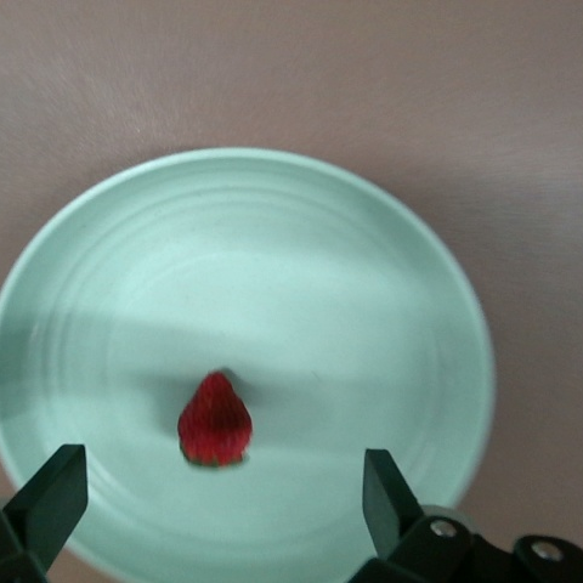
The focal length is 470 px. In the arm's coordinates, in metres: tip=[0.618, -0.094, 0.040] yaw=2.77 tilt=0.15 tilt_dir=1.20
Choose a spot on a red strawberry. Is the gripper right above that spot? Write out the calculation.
Red strawberry: pixel (215, 422)
Where the gripper would land: (229, 440)
Offset right in the image ~ -0.005 m
Offset up in the image ~ 0.007 m
Image right, in the arm's axes = (cos(yaw), sin(yaw)) = (cos(2.77), sin(2.77)) = (-0.932, 0.363)
Image up, in the arm's axes = (-sin(yaw), cos(yaw)) = (-0.363, -0.932)
Move = offset right * image right + offset up * image up = -0.005 * (-0.932, 0.363) + 0.007 * (-0.363, -0.932) = (0.002, -0.008) m
Goal = tip + move = (0.618, -0.094) + (0.002, -0.008) = (0.620, -0.102) m
Distance to move = sqrt(0.002**2 + (-0.008)**2) = 0.008 m
Lined up (within 0.02 m)? 0.008 < 0.02, so yes
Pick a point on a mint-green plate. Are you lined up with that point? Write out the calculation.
Mint-green plate: pixel (266, 266)
Where the gripper would land: (229, 440)
Offset right in the image ~ 0.016 m
Offset up in the image ~ 0.065 m
Image right, in the arm's axes = (cos(yaw), sin(yaw)) = (cos(2.77), sin(2.77)) = (-0.932, 0.363)
Image up, in the arm's axes = (-sin(yaw), cos(yaw)) = (-0.363, -0.932)
Move = offset right * image right + offset up * image up = 0.016 * (-0.932, 0.363) + 0.065 * (-0.363, -0.932) = (-0.039, -0.055) m
Goal = tip + move = (0.618, -0.094) + (-0.039, -0.055) = (0.579, -0.149) m
Distance to move = sqrt((-0.039)**2 + (-0.055)**2) = 0.067 m
Lined up (within 0.02 m)? 0.067 >= 0.02, so no
